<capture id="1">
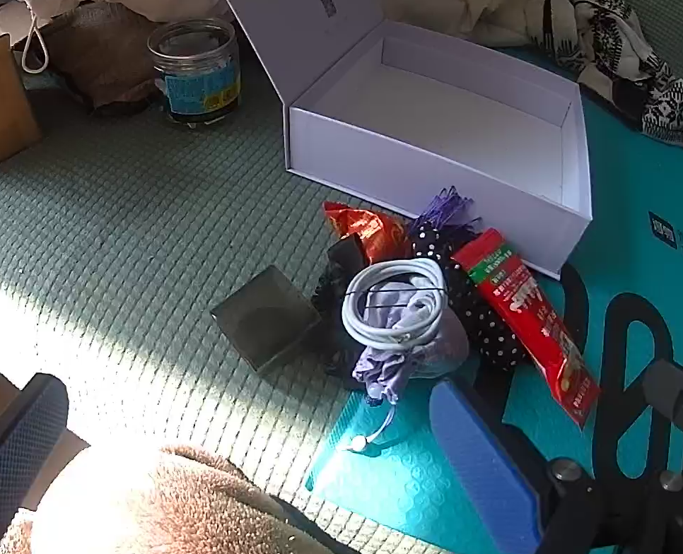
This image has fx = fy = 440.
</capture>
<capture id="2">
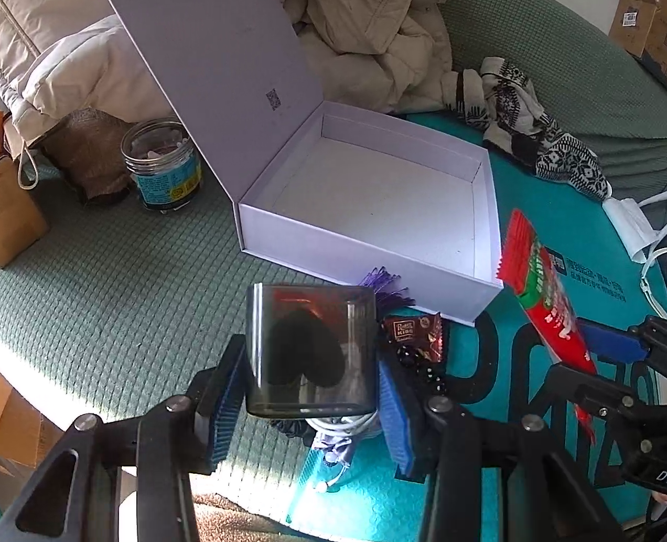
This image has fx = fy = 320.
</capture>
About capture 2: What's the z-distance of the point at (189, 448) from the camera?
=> 64 millimetres
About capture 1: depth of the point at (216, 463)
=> 236 millimetres
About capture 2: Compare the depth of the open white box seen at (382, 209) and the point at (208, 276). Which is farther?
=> the open white box seen at (382, 209)
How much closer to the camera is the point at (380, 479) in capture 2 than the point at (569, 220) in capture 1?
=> 59 millimetres
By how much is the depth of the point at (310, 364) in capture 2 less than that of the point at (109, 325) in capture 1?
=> 166 millimetres
